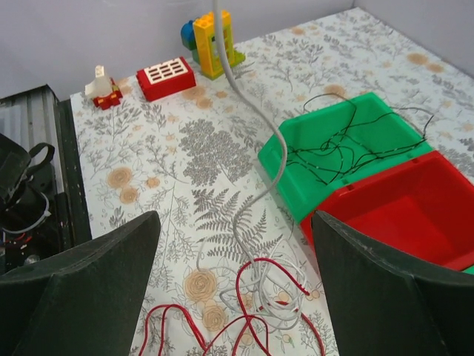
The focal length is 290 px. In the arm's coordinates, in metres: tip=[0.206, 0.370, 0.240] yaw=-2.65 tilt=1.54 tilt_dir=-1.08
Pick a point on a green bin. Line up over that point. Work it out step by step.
Green bin: pixel (292, 148)
Where the gripper would land: (248, 320)
Offset right in the image ≈ 0.070 m
Offset up in the image ≈ 0.218 m
Image right, in the arm's axes = (cos(yaw), sin(yaw)) = (cos(-2.65), sin(-2.65)) = (-0.882, -0.472)
Image up, in the arm's axes = (-sin(yaw), cos(yaw)) = (0.472, -0.882)
Move = offset right * image right + offset up * image up = 0.070 * (-0.882, -0.472) + 0.218 * (0.472, -0.882) = (0.041, -0.225) m
Goal = tip + move = (0.206, 0.370) + (0.041, -0.225) = (0.247, 0.145) m
Distance to move = sqrt(0.041^2 + (-0.225)^2) = 0.229 m
Lined up to begin with (within 0.02 m)? 0.229 >= 0.02, so no
